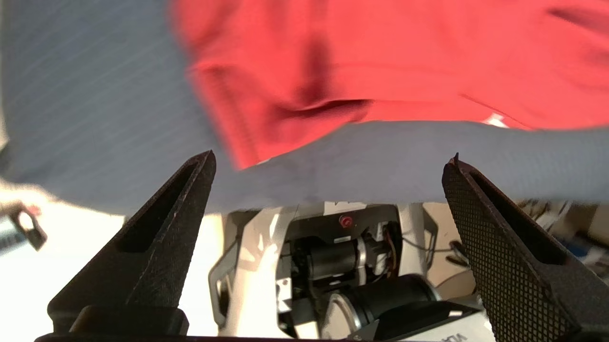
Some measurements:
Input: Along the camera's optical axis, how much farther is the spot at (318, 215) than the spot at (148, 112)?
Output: 45.8 cm
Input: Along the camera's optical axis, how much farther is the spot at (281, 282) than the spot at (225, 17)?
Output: 54.6 cm
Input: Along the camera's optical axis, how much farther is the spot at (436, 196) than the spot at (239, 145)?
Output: 12.6 cm
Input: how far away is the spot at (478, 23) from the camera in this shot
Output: 21.3 cm
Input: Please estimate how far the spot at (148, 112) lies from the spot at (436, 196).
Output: 27.9 cm
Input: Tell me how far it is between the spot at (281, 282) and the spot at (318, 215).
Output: 19.4 cm
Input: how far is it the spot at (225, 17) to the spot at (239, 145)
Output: 7.4 cm
